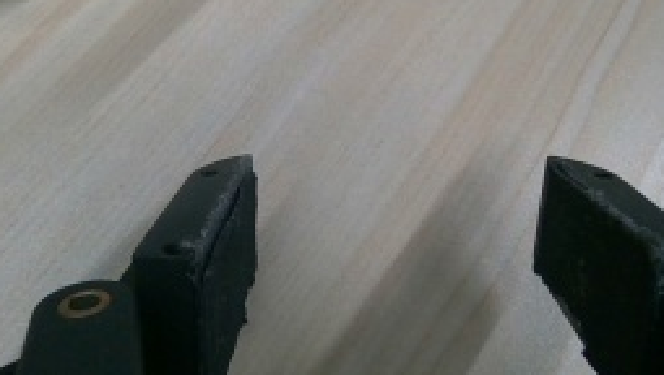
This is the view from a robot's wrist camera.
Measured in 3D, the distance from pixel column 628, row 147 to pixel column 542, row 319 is 5 cm.
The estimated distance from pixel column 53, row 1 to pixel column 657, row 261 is 13 cm.
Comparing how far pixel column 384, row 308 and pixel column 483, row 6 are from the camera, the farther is pixel column 483, row 6.
